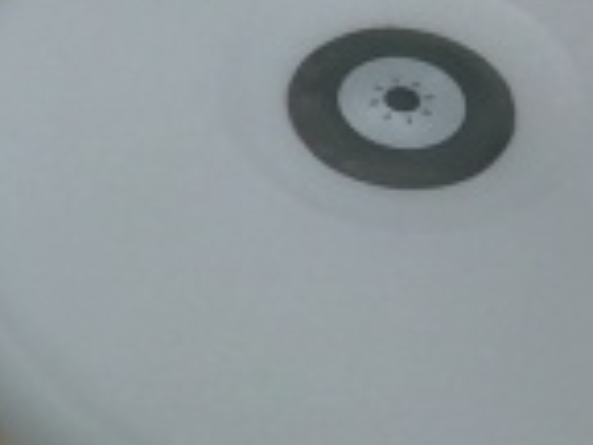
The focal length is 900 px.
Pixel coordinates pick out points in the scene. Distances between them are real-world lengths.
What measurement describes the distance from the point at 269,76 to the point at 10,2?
2.5 centimetres

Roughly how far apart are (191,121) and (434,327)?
0.081ft

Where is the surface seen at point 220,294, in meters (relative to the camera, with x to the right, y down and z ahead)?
(-0.005, 0.005, 0.061)

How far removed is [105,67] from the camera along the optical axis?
0.239ft

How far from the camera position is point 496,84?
7.4 centimetres

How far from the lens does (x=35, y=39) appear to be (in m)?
0.075

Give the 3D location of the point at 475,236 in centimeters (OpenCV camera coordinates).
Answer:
(1.3, 0.1, 6.5)

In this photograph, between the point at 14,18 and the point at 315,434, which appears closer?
the point at 315,434

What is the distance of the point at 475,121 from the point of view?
0.233ft

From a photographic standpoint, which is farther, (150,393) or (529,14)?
(529,14)

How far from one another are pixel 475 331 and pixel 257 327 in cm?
1.5

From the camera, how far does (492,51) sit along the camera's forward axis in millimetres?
76

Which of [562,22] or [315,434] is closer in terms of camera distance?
[315,434]

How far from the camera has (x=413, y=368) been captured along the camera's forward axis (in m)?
0.058

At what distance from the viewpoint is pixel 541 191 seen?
0.068m

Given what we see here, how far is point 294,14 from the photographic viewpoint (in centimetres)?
7.7
